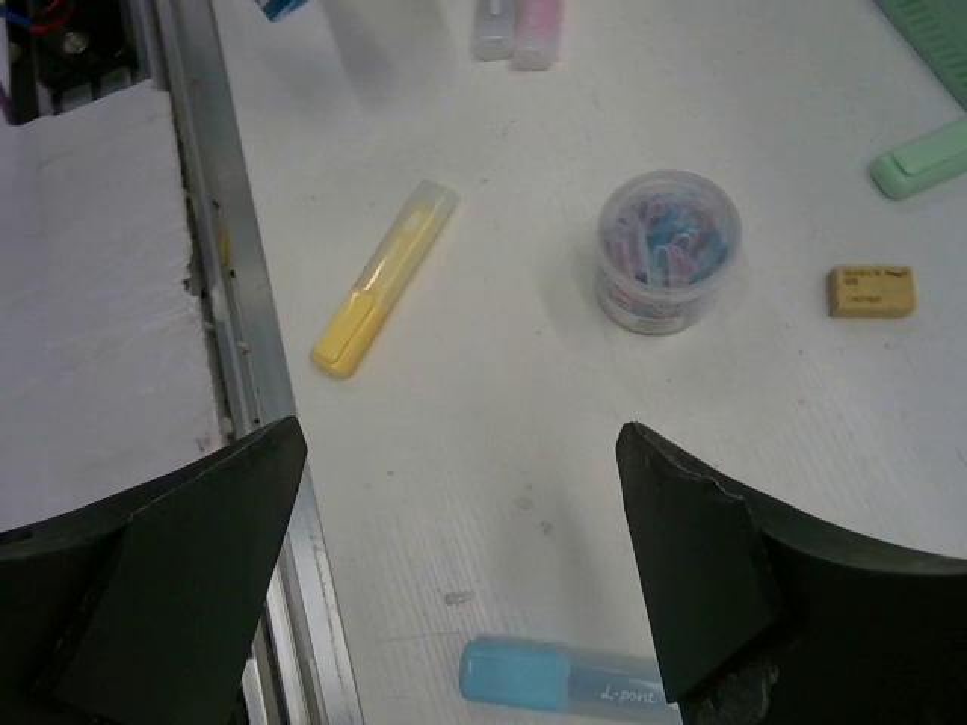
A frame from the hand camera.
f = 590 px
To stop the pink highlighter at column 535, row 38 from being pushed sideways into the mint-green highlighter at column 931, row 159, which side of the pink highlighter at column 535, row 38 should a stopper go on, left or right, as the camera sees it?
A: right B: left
A
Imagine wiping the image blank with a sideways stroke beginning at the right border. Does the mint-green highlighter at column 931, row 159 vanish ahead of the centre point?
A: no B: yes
B
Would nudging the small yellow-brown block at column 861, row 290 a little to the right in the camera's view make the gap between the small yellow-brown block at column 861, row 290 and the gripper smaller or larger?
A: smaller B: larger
B
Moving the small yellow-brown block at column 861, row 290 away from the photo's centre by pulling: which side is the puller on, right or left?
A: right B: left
A
